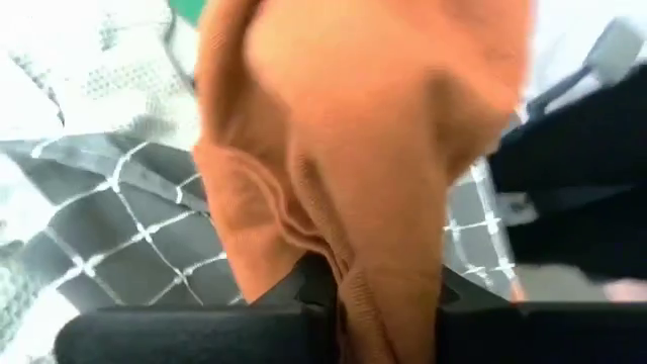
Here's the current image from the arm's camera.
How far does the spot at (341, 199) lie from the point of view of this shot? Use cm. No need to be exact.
7 centimetres from the camera.
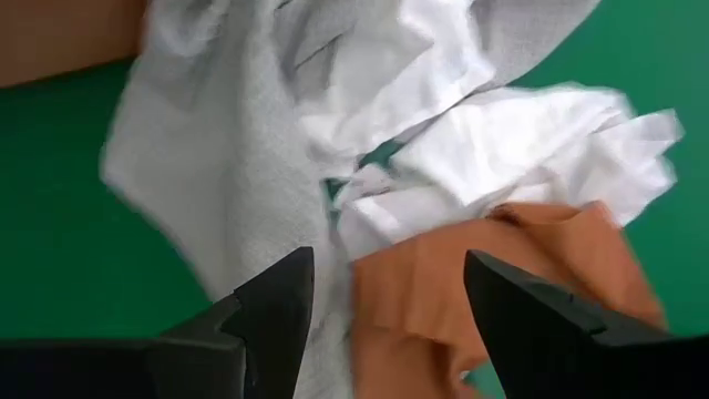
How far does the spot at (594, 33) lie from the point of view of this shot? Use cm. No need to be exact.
27 centimetres from the camera.
